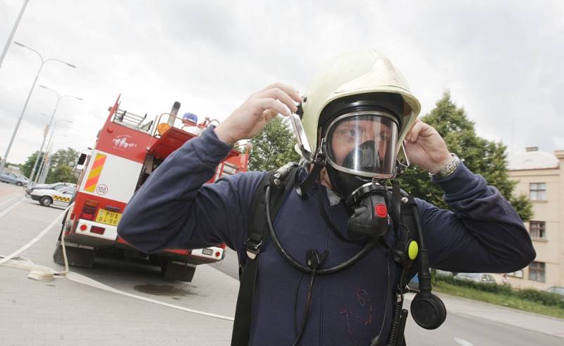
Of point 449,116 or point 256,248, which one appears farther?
point 449,116

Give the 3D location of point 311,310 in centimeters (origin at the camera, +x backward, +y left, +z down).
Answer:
(-138, -12, 55)

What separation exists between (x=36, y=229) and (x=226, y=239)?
12.2 metres

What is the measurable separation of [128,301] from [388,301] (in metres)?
5.11

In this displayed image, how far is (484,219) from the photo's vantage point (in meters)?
1.68

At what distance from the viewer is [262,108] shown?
59.1 inches

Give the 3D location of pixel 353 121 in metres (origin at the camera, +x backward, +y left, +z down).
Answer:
(-1.60, -0.34, -0.24)

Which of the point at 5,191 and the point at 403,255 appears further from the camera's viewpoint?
the point at 5,191

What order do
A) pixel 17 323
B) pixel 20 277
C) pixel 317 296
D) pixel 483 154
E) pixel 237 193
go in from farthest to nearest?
pixel 483 154 → pixel 20 277 → pixel 17 323 → pixel 237 193 → pixel 317 296

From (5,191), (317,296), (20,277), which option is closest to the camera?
(317,296)

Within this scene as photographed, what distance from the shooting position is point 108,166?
5.85 m

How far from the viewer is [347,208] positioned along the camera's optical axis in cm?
159

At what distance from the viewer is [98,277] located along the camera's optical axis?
647cm

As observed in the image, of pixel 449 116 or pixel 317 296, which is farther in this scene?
pixel 449 116

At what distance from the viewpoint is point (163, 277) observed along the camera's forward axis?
25.2 ft

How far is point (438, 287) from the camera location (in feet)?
70.9

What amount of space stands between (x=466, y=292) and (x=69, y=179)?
64298mm

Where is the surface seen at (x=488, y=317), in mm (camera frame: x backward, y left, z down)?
(-13180, -7982, 5562)

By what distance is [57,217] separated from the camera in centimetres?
1609

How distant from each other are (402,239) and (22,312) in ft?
15.1

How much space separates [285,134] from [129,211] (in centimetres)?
2575

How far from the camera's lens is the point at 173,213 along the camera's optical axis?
4.91 ft

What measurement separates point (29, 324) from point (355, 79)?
4.34m
